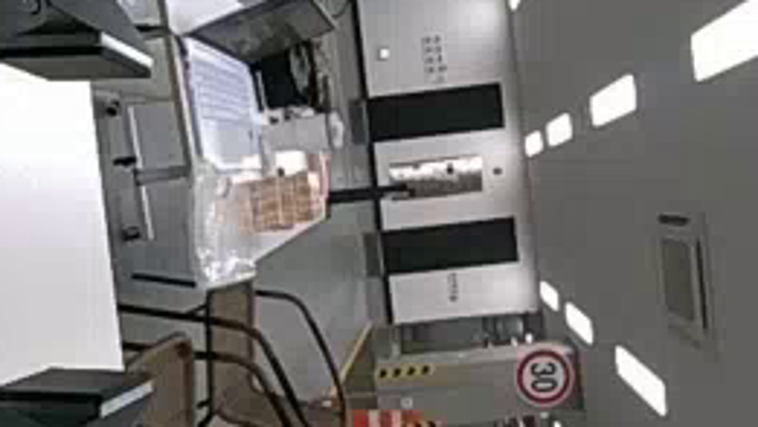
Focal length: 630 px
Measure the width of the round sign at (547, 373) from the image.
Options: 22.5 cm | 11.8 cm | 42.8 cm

42.8 cm

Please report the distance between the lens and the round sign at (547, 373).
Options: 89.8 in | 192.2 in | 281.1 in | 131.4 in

192.2 in

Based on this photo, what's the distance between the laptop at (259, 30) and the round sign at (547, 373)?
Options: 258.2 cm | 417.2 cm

417.2 cm

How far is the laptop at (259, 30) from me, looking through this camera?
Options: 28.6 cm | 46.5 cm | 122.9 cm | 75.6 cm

122.9 cm

